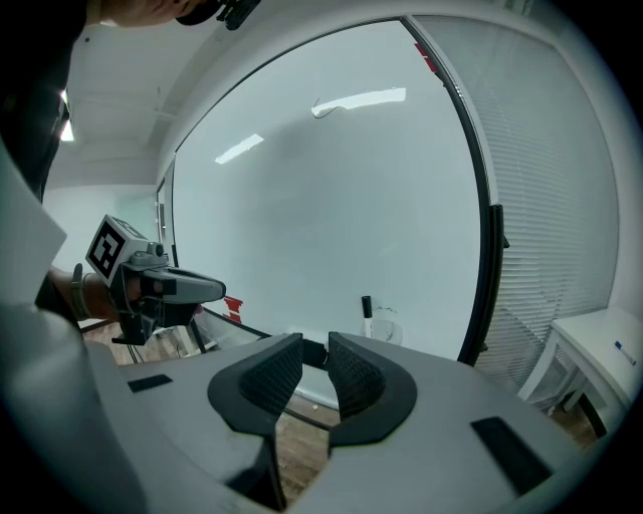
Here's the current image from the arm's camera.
Q: Camera-wise, the point at 458,258 or the point at 252,193, which is closer?
A: point at 458,258
Q: What is the distance between the camera and the point at 318,316 in cm? Number only.
A: 32.3
Q: Find out if the point at 208,232 is farther than 30 centimeters from the camera
A: yep
Q: I want to know how far the point at 310,124 is from the camera. Report lengths in cm. Number only.
A: 26.3
Q: what depth is the point at 268,153 at
Report lengths in cm. Number only.
A: 31.5
Q: How far would I have to move to get from the point at 458,258 to the point at 252,193 in a straight line in cm? Number only.
A: 45.8
Q: Find the distance between the point at 208,232 and the point at 268,153. Report lengths in cm. Number only.
A: 35.6
Q: Would you say the point at 277,269 sits under 19 centimeters away from the camera?
A: nope
